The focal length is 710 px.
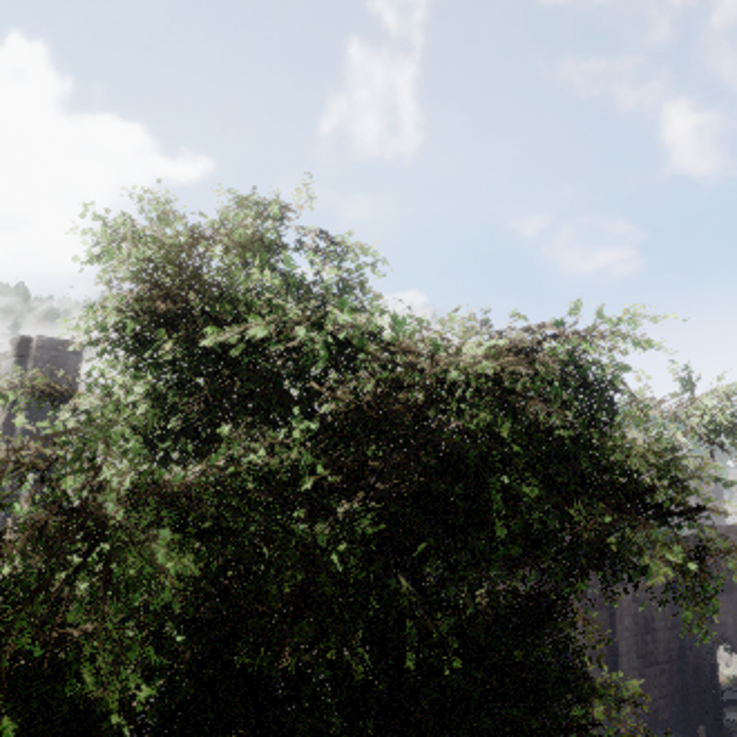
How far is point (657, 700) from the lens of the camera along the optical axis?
36751mm

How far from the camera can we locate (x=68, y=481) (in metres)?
5.64

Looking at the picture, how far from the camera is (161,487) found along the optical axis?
258 inches

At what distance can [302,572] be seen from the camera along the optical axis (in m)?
6.80

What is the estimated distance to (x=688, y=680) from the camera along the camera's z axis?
123ft

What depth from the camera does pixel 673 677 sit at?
123 ft

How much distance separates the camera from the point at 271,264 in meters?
10.6

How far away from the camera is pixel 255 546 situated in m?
8.59
